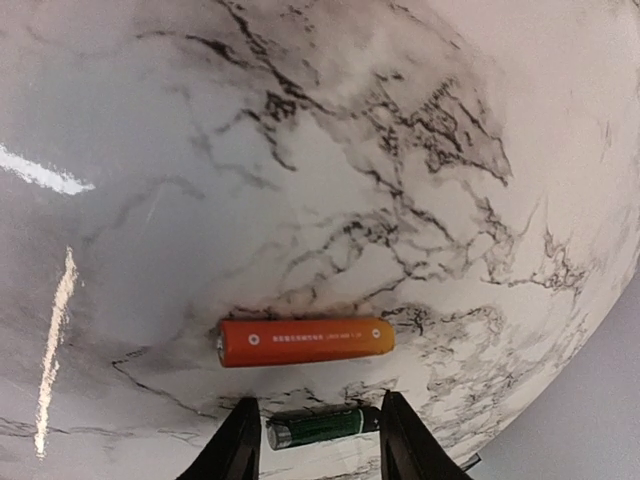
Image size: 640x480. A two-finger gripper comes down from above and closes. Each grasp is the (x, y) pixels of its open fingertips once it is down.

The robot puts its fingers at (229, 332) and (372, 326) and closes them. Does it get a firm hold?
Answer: No

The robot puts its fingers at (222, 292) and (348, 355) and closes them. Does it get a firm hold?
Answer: No

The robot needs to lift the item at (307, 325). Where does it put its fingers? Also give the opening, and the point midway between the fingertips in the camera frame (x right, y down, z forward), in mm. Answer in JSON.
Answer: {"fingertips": [[291, 373], [329, 275]], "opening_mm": 32, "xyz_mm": [-1, 22, 80]}

